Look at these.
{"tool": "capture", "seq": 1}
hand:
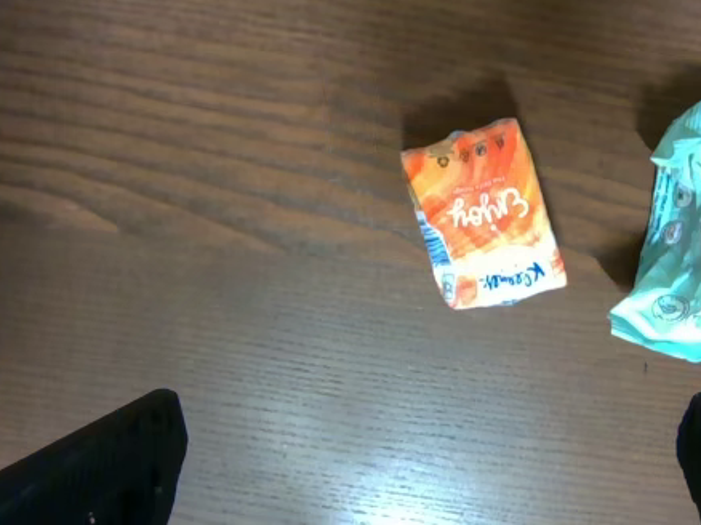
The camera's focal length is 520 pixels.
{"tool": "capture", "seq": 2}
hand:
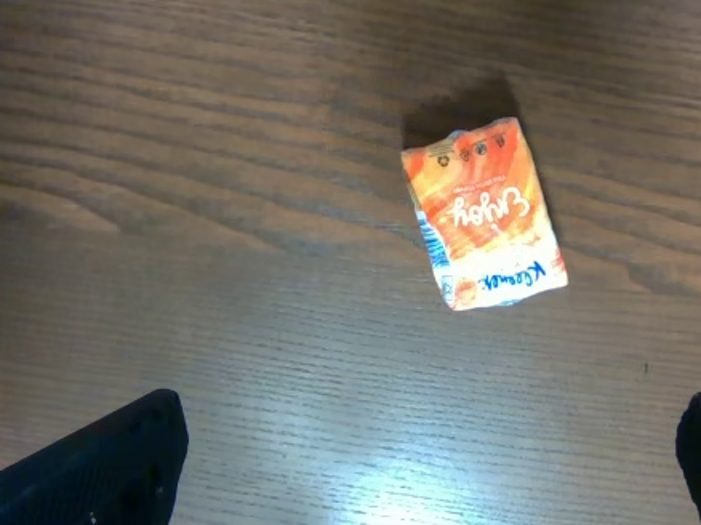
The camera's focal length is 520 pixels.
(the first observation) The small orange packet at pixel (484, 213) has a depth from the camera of 0.21 metres.
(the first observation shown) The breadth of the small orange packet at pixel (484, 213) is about 0.05 metres.
